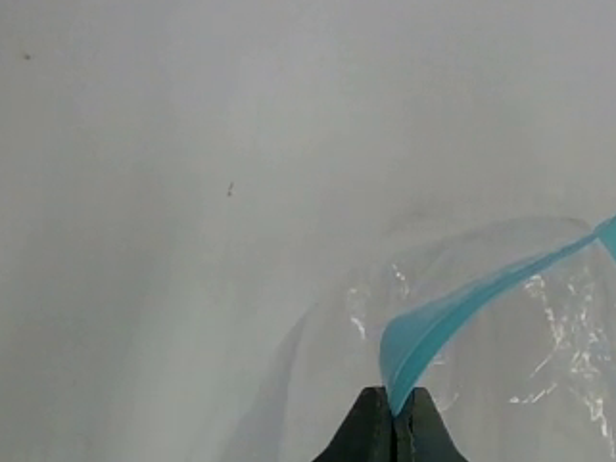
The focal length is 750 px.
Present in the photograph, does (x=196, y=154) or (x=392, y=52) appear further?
(x=392, y=52)

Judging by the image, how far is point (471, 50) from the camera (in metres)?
0.357

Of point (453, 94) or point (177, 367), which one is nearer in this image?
point (177, 367)

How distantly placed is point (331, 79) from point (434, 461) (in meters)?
0.248

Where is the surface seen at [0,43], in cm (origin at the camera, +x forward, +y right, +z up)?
(28.9, -10.9, 6.6)

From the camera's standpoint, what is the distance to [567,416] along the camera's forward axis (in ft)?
1.043

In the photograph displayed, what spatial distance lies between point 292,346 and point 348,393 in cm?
2.9

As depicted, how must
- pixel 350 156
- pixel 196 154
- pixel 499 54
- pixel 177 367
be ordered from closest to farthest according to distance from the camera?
pixel 177 367 < pixel 196 154 < pixel 350 156 < pixel 499 54

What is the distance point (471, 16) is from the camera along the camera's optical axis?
0.364m

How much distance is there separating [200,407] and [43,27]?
0.497ft

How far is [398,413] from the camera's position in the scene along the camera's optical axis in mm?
125

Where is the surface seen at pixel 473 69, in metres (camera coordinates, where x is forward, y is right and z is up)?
(0.354, 0.078, 0.075)

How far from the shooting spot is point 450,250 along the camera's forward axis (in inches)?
12.62

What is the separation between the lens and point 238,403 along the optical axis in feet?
0.899

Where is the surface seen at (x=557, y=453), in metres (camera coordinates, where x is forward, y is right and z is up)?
(0.310, 0.109, -0.097)

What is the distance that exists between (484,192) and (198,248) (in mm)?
131

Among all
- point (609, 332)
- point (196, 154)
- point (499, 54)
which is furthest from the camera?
point (499, 54)

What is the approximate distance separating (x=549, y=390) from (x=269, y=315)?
131 millimetres

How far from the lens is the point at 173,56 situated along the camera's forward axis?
30.8 centimetres

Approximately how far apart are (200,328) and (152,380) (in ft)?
0.083

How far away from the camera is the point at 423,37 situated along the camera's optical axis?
1.149 ft

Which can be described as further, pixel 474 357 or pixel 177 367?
pixel 474 357

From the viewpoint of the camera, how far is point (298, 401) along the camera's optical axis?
0.920 ft
